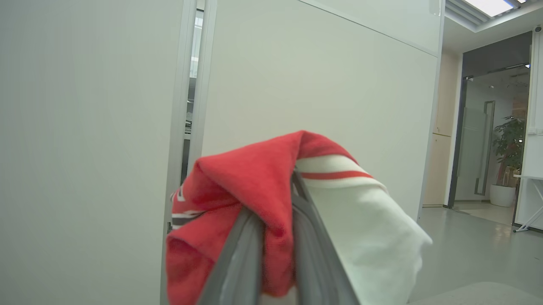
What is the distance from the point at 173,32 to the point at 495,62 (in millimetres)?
4359

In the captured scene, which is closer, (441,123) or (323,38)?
(323,38)

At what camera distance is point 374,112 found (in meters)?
0.81

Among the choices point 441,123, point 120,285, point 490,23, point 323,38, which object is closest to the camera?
point 120,285

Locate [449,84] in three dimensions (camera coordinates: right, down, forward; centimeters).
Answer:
(272.0, -102.3, 304.7)

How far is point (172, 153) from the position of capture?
0.59 metres

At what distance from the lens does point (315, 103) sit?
727 millimetres

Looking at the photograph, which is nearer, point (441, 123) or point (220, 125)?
point (220, 125)

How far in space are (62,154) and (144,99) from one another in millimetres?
239

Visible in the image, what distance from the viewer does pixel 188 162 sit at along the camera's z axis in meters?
0.61

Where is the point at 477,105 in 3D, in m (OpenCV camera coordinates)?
(3.398, -0.769, 3.272)

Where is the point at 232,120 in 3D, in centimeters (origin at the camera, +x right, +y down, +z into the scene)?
(-11.5, -9.5, 63.7)

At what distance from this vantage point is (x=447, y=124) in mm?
3094

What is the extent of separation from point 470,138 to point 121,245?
4600 mm

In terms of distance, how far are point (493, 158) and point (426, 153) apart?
13.643 feet

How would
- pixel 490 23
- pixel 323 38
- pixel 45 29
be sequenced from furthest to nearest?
pixel 490 23 > pixel 323 38 > pixel 45 29

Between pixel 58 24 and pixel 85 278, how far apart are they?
0.66m

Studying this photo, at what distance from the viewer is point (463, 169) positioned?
3.26 metres

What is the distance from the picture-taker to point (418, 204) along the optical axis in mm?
909

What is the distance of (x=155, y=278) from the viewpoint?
590 mm

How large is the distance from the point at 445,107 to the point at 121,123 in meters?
3.96

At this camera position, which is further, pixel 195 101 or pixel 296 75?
pixel 296 75

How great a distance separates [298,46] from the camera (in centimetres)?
69.5
